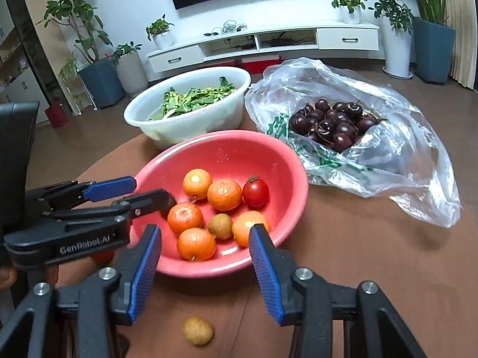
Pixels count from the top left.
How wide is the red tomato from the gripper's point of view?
I'd say 32 mm.

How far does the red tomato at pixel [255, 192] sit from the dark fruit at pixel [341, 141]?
Around 127 mm.

